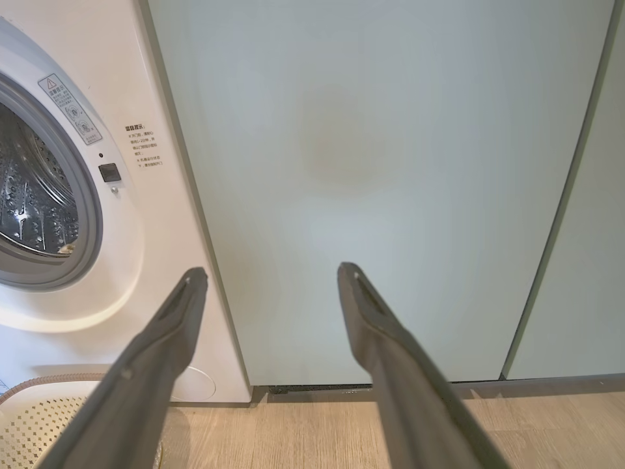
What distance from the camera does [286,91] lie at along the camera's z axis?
31.4cm

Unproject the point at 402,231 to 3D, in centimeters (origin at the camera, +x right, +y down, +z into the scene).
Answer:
(10.9, -0.3, 40.1)

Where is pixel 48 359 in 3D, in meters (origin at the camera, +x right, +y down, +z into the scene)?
(-0.487, 0.233, 0.520)

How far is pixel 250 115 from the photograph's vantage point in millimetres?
324

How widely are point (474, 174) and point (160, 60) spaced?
351 mm

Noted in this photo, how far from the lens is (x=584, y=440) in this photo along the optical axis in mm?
539

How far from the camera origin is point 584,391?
61.5 cm

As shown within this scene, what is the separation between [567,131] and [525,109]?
0.180ft

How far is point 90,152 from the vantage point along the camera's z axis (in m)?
0.352

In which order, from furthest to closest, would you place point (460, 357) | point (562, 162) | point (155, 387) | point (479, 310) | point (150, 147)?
1. point (460, 357)
2. point (479, 310)
3. point (562, 162)
4. point (150, 147)
5. point (155, 387)

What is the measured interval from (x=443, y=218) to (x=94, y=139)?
1.393ft

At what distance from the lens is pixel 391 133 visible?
0.341m

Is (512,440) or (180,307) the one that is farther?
(512,440)

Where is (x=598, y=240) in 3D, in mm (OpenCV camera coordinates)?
(347, 7, 413)

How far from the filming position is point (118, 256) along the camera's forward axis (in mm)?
429

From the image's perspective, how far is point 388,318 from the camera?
8.6cm

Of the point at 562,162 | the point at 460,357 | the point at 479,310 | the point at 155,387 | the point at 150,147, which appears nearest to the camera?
the point at 155,387

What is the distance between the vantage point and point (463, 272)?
0.435 m

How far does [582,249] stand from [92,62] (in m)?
0.600

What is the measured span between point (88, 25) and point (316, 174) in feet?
0.890

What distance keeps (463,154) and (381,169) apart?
0.086 m

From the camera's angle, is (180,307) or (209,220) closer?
(180,307)
